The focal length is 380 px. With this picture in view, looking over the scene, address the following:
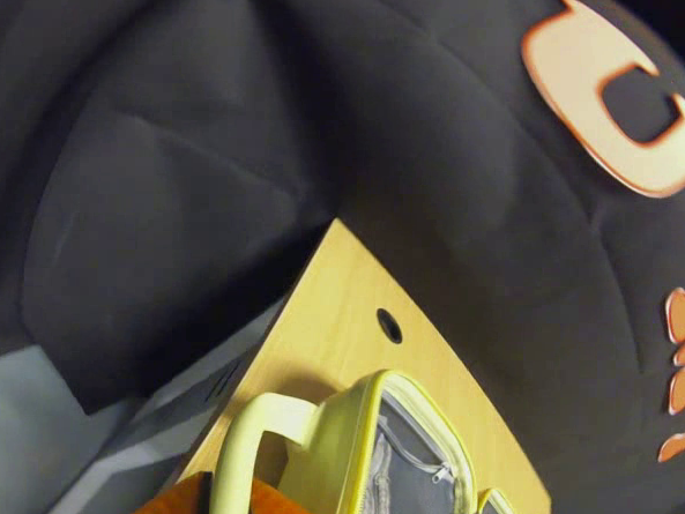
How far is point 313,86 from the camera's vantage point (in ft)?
1.67

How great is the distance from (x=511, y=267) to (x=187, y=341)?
0.66m

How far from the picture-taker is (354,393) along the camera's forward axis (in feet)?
0.72

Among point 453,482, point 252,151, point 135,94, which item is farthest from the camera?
point 252,151

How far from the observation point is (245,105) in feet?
1.69

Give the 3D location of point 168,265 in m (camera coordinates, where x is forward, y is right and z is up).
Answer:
(0.608, -0.309, -0.010)

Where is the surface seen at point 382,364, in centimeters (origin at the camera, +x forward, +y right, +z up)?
(45.0, 5.6, -14.9)

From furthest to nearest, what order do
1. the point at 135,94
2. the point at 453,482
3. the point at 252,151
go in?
1. the point at 252,151
2. the point at 135,94
3. the point at 453,482

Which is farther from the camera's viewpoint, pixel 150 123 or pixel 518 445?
pixel 518 445

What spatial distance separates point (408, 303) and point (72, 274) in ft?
2.02

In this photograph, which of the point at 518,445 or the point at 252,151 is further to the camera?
the point at 518,445

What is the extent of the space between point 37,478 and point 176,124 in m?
0.94

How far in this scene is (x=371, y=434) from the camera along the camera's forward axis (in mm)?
181

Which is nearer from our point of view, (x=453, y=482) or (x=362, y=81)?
(x=453, y=482)

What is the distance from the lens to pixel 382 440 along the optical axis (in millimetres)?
275

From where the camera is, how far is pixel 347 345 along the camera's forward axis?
411mm

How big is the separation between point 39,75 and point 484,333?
2.528 feet

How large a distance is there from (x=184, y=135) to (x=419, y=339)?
0.52m

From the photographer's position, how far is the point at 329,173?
0.60 meters

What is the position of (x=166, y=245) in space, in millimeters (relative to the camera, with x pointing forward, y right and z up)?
(591, -301, 30)

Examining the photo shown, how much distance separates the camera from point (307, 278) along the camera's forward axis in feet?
1.45

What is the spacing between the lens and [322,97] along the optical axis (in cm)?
52.0

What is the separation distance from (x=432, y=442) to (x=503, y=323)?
0.38 meters
